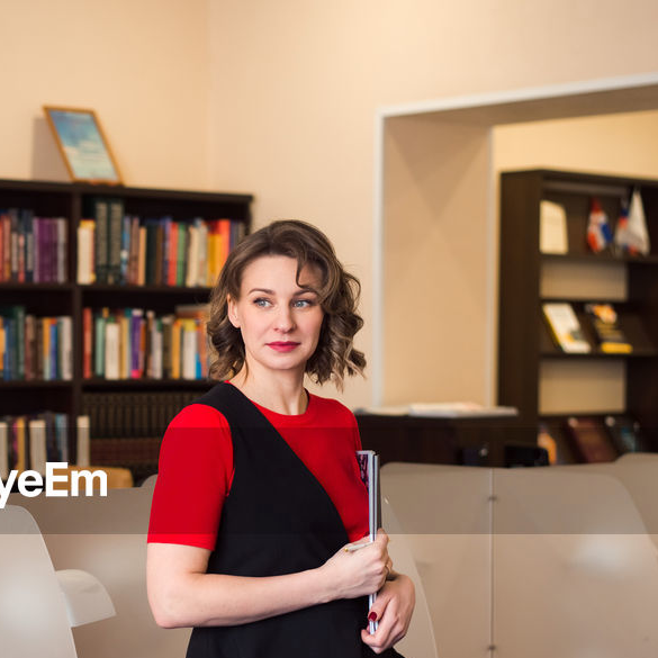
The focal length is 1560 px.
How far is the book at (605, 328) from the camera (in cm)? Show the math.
Edge pixels: (598, 303), (618, 354)
Real size ≈ 25.2 cm
Size in the image = √((618 - 598)² + (354 - 303)²) = 55 px
Distance from the camera = focal length · real size / size in the image = 1560 · 25.2 / 55 = 714.8 cm
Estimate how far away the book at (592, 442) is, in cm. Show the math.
Edge pixels: (580, 417), (602, 462)
Real size ≈ 23.3 cm
Size in the image = √((602 - 580)² + (462 - 417)²) = 50 px
Distance from the camera = focal length · real size / size in the image = 1560 · 23.3 / 50 = 727.0 cm
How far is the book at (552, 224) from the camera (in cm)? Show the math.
Edge pixels: (553, 202), (553, 254)
Real size ≈ 23.3 cm
Size in the image = 254 - 202 = 52 px
Distance from the camera = focal length · real size / size in the image = 1560 · 23.3 / 52 = 699.0 cm
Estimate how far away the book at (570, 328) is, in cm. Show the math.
Edge pixels: (553, 302), (579, 354)
Real size ≈ 26.0 cm
Size in the image = √((579 - 553)² + (354 - 302)²) = 58 px
Distance from the camera = focal length · real size / size in the image = 1560 · 26.0 / 58 = 699.3 cm
